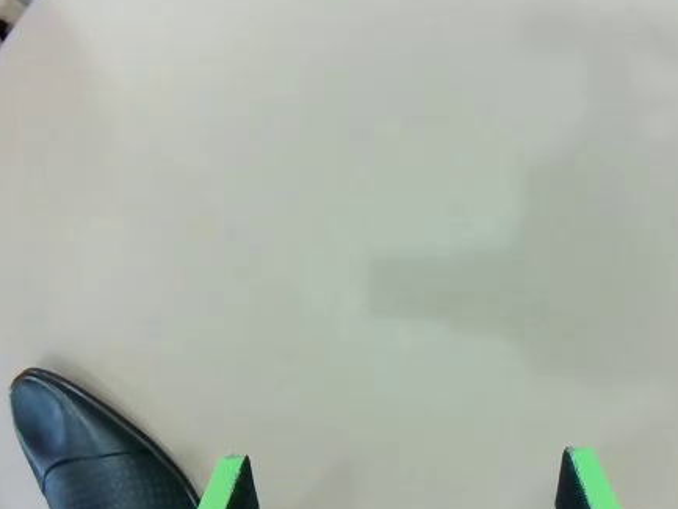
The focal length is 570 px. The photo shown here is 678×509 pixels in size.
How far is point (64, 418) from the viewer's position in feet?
0.992

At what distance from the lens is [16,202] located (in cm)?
33.3

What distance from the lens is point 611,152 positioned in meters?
0.237

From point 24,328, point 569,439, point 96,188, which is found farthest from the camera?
point 24,328

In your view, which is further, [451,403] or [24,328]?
[24,328]

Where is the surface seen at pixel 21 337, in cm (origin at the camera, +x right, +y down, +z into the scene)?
(-21.9, 5.2, 34.6)

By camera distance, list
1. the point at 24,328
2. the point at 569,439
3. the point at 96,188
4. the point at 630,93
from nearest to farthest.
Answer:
the point at 630,93
the point at 569,439
the point at 96,188
the point at 24,328

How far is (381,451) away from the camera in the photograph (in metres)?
0.284

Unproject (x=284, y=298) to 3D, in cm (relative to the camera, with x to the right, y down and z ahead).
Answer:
(-2.8, 2.2, 28.8)

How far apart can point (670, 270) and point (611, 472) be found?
10.8 centimetres

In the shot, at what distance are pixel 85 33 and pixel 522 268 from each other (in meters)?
0.281

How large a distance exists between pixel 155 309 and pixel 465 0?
0.752ft

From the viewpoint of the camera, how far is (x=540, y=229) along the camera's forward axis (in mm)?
250

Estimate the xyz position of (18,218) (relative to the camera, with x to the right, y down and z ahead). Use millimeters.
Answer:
(-211, -27, 334)

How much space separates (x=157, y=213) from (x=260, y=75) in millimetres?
93

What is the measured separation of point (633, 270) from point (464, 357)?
9.2cm

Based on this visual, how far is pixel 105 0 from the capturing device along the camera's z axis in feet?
0.977

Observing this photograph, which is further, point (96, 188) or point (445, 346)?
point (96, 188)

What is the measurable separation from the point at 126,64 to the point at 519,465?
30.5 centimetres

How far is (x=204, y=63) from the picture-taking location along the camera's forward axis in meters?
0.286

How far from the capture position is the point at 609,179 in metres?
0.238

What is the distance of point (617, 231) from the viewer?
0.240 m

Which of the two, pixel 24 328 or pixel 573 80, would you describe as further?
pixel 24 328
